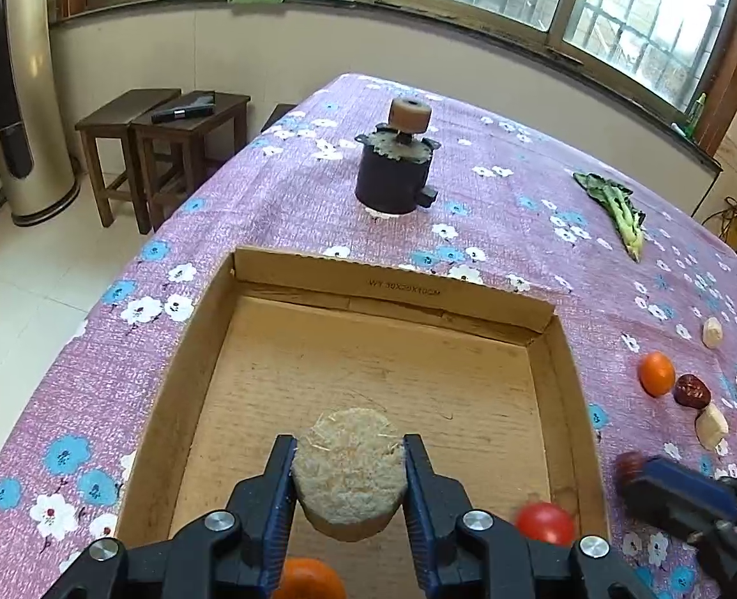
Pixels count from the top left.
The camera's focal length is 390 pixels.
how far is it the purple flowered tablecloth at [303, 195] to the leafy green vegetable at [616, 214]
Measure in inches. Don't use digits.

fifteen inches

Which one's nearer, the cardboard box at [393, 285] or the leafy green vegetable at [616, 214]?

the cardboard box

The spot at pixel [555, 214] is how far from the camera, in inches? Don't use digits.

sixteen inches

